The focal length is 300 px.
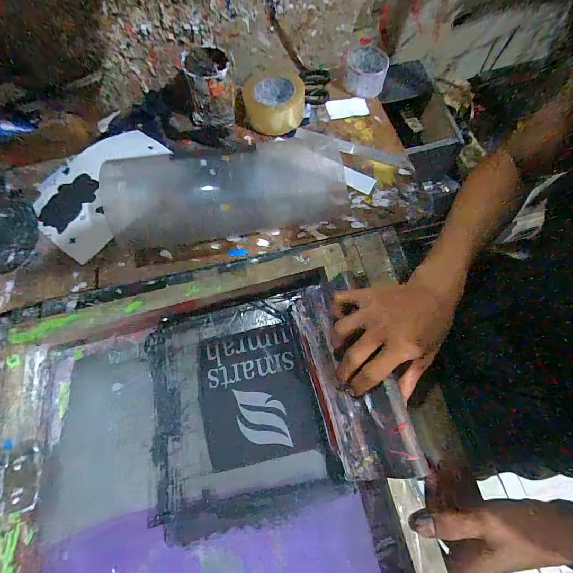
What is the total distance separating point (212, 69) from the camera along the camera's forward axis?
524mm

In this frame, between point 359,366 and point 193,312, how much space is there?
0.246 metres

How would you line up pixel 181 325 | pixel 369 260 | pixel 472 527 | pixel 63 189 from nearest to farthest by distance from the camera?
pixel 472 527 < pixel 181 325 < pixel 369 260 < pixel 63 189

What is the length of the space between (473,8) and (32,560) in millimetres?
1108

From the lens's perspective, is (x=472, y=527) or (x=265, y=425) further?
(x=265, y=425)

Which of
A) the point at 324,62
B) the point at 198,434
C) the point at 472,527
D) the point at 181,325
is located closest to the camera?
the point at 472,527

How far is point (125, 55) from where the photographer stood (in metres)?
0.548

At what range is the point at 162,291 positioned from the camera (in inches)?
16.09

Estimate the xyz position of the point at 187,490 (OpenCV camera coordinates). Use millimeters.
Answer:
(-117, 241, 359)

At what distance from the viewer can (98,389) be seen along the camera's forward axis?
1.359 ft

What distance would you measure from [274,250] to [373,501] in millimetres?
355

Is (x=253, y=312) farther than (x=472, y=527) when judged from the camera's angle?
Yes

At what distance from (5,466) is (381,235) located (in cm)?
56.3

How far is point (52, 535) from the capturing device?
1.136ft

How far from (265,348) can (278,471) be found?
5.96 inches

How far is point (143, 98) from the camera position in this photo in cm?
60.9

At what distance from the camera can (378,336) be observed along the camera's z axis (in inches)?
11.78

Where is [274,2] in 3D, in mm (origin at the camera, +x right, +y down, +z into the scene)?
(-21, -494, 528)

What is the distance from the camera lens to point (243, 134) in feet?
1.895

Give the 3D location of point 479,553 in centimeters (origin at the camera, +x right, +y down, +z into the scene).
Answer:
(17.4, 24.2, 27.4)

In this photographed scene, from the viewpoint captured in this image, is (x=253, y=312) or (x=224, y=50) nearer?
(x=253, y=312)

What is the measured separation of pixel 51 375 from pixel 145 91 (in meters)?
0.545

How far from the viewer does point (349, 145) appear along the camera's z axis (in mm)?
568
